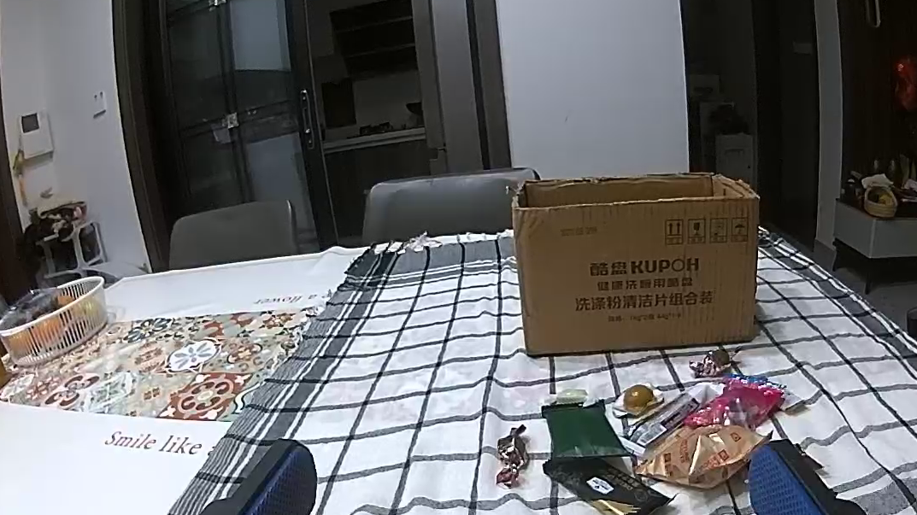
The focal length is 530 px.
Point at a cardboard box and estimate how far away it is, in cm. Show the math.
Pixel: (626, 263)
Edges: (519, 268), (755, 258)
Apparent size = √((755 − 519)² + (268 − 258)²) = 236 px
Real size ≈ 22.7 cm
Distance = focal length × real size ÷ apparent size = 530 × 22.7 ÷ 236 = 51.0 cm
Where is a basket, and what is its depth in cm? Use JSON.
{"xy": [79, 305], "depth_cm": 67.9}
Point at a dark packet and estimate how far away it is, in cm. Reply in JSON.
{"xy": [616, 494], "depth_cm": 32.4}
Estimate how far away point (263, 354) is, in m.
0.59
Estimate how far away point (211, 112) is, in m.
1.70
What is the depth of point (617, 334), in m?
0.51
